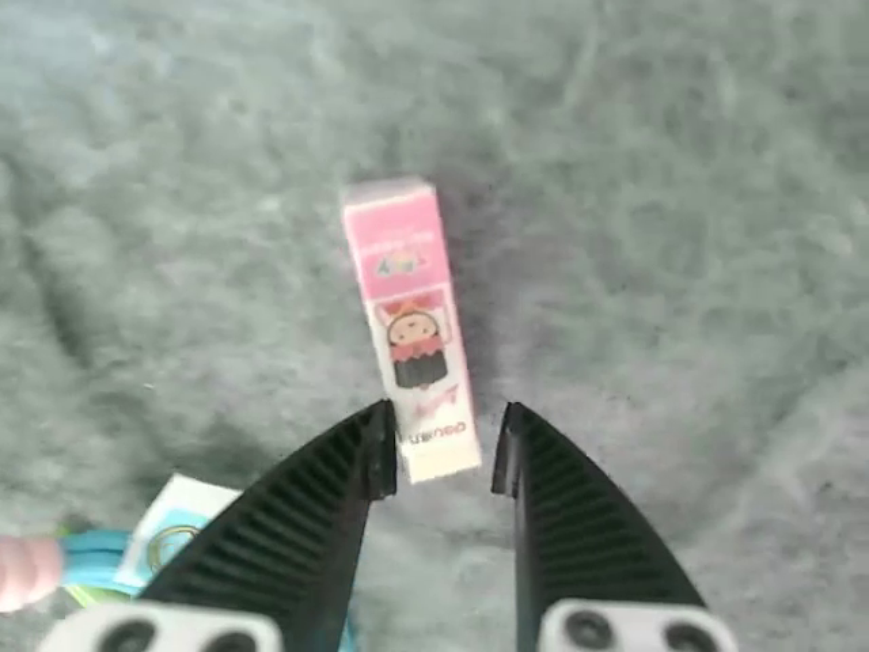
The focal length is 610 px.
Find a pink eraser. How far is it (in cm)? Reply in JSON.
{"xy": [394, 227], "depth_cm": 10.6}
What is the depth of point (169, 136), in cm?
11.8
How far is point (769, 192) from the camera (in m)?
0.117
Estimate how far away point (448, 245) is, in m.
0.124
